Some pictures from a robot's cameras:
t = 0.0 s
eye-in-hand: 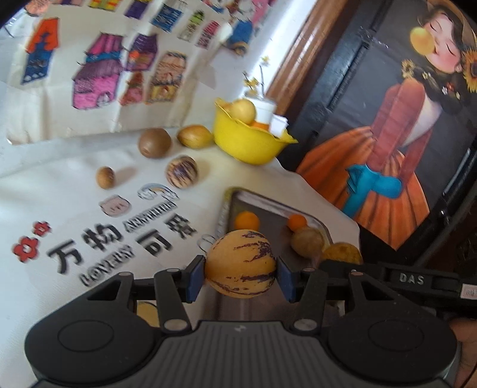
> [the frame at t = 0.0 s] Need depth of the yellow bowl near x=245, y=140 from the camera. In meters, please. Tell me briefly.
0.459 m, roughly.
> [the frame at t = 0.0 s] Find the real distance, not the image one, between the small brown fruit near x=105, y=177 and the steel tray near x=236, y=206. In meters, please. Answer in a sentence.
It's about 0.204 m.
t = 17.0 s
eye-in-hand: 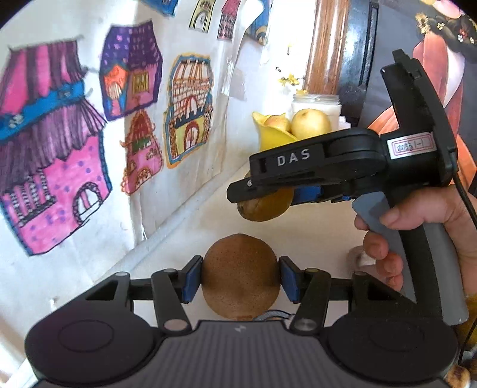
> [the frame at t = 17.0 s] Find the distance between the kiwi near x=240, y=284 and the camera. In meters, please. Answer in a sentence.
The camera is 0.123 m from the kiwi near x=240, y=284.
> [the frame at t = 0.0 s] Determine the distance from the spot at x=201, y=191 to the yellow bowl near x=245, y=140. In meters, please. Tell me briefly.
Estimated: 0.175 m.
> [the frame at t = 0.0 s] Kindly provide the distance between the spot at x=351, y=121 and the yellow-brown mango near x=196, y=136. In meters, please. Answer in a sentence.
My estimate is 0.595 m.
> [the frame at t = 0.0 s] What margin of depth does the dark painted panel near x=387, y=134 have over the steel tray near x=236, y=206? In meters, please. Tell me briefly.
Looks like 0.309 m.
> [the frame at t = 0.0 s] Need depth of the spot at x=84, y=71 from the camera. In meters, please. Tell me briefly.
About 0.192 m.
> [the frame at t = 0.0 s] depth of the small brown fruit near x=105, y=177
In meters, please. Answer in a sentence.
It's 0.240 m away.
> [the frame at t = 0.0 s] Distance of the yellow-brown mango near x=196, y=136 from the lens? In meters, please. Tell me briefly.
0.437 m from the camera.
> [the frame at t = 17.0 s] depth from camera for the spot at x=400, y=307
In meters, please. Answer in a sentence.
Its depth is about 0.057 m.
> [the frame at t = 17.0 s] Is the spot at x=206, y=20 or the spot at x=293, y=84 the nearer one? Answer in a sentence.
I'd say the spot at x=206, y=20.
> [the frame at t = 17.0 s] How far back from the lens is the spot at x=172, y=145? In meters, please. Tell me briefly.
Roughly 0.183 m from the viewpoint.
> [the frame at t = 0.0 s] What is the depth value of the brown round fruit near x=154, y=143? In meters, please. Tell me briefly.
0.337 m from the camera.
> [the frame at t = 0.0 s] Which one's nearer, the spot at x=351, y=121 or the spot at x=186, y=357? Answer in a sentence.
The spot at x=186, y=357 is nearer.
